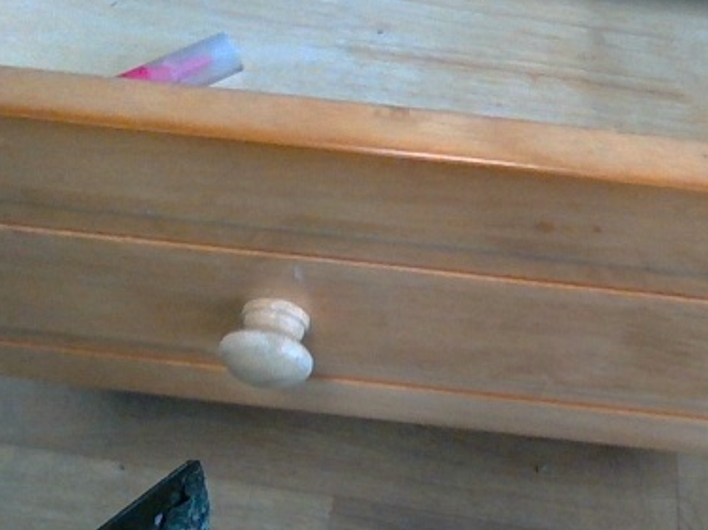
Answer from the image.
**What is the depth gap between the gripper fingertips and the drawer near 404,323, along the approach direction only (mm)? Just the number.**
99

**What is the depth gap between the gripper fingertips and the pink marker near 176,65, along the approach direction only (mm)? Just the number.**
220

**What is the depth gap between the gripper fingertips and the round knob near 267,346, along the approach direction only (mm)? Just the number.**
87

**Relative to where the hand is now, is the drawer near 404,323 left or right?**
left

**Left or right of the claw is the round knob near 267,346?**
left

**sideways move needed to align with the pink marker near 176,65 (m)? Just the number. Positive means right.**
-0.111

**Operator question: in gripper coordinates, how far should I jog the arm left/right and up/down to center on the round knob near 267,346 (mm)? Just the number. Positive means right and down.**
-53, 34

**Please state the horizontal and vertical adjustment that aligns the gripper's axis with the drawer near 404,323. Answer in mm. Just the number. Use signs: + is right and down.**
-19, 35

